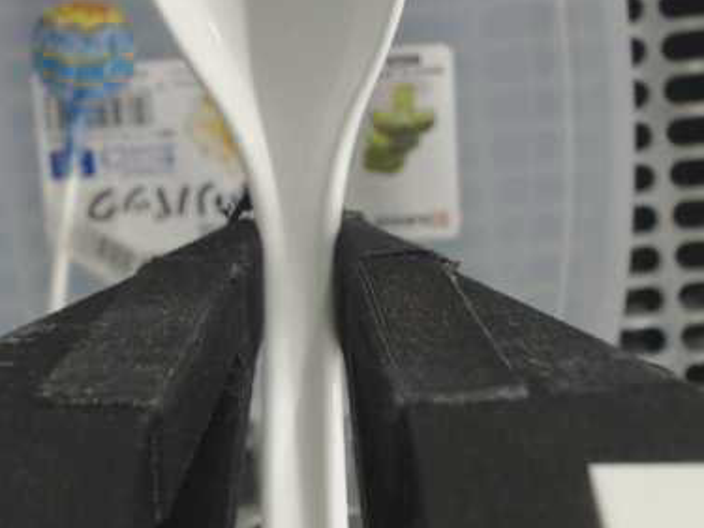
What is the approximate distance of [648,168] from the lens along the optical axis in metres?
0.419

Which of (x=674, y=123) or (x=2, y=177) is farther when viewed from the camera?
(x=674, y=123)

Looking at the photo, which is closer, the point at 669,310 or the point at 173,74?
the point at 173,74

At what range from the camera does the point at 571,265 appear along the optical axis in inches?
13.43

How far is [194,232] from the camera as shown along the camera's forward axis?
1.101ft

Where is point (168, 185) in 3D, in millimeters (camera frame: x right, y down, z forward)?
(-52, -22, 333)

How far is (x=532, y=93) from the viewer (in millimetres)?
331

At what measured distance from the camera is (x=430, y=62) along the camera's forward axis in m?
0.328

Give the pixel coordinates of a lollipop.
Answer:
(81,62)

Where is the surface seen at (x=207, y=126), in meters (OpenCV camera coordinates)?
(-0.040, -0.038, 0.331)

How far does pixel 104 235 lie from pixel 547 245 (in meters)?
0.125

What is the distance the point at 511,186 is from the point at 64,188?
12.5 cm

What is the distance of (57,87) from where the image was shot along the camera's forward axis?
303 millimetres

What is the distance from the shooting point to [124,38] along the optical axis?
30.4cm

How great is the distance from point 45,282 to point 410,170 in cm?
10.8

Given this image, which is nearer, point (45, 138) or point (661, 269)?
point (45, 138)

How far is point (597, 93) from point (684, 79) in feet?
0.316

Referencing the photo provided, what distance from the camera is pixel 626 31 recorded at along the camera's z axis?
32.7 centimetres

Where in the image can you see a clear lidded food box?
(534,91)
